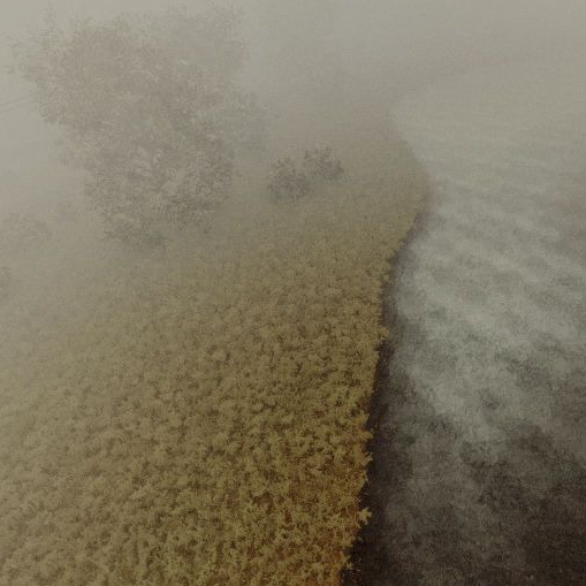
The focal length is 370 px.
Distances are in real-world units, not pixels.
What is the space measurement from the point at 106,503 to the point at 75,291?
15971 millimetres

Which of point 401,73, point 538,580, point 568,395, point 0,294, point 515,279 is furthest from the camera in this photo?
point 401,73

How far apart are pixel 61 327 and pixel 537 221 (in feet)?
101

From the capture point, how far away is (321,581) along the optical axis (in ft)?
37.3

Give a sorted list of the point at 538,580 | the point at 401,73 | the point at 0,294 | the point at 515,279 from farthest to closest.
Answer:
the point at 401,73 > the point at 0,294 > the point at 515,279 > the point at 538,580

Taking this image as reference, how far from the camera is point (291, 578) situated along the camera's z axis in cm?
1162

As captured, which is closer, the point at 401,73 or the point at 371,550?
the point at 371,550

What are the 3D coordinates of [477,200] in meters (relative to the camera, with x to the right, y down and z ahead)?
(13.89, -6.96, 26.47)

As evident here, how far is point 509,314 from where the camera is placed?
17661 mm

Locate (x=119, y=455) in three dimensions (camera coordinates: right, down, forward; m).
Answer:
(-7.03, 6.56, 16.03)

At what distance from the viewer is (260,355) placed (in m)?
18.8

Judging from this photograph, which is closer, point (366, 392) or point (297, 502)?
point (297, 502)

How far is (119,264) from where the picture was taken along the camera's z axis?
2861 cm

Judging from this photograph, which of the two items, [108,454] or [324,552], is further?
[108,454]

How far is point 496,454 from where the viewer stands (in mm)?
12995

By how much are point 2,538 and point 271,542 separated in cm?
938
